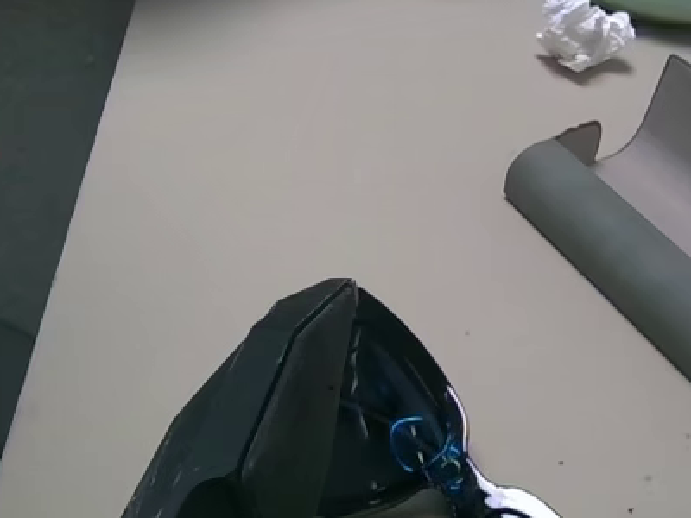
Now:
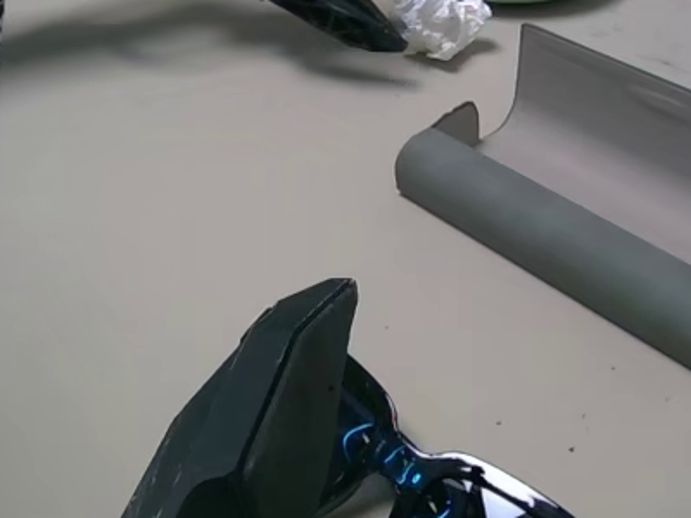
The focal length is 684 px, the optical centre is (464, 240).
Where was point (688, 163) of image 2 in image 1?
out of view
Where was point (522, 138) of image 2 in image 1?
[642, 171]
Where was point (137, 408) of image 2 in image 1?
[211, 353]
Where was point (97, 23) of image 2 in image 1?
out of view
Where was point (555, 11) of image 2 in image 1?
out of view
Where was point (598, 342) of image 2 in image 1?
[678, 404]
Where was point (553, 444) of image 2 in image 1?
[613, 500]
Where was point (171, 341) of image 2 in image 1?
[256, 293]
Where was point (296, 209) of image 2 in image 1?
[400, 189]
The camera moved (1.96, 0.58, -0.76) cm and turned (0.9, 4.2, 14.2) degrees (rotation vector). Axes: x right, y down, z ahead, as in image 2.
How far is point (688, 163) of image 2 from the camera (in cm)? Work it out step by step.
Match in image 1: out of view, so can't triangulate
Depth by eye ≈ 29.4 cm
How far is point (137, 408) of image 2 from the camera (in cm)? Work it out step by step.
Match in image 1: (211, 353)
Lens distortion: small
Corrected for the turn = (211, 353) rotated by (-0.9, -4.2, -14.2) degrees = (190, 434)
Disparity in x = 190 - 137 = 53 px
Pixels from centre = 190 - 464 = -274 px
Depth = (focal length * move right - pixels from centre * move ahead) / disparity = (684 * 1.96 - (-274) * (-0.76)) / 53 = (1340.64 - 208.24) / 53 = 1132.4 / 53 = 21.4 cm
